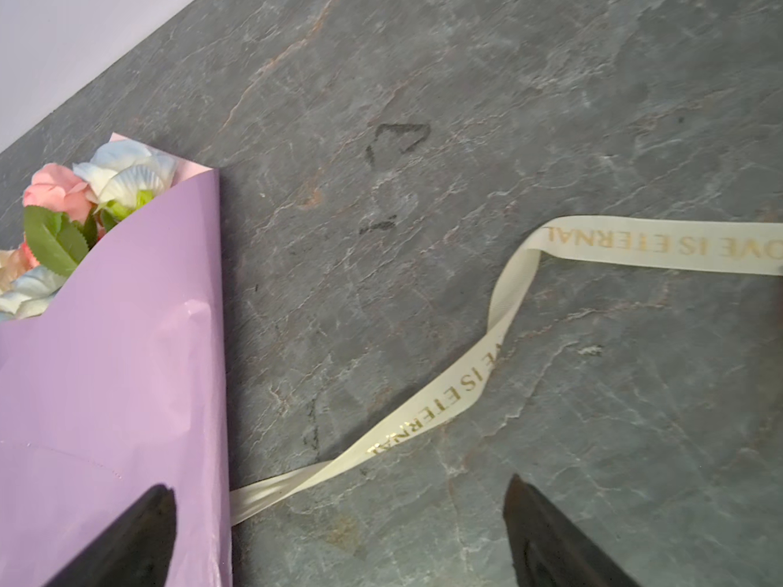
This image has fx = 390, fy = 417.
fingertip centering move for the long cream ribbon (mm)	192 to the right / 15 up
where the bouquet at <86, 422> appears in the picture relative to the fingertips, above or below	above
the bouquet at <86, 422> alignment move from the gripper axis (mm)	174 to the left / 115 down
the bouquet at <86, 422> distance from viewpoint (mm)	270
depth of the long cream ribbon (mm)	196
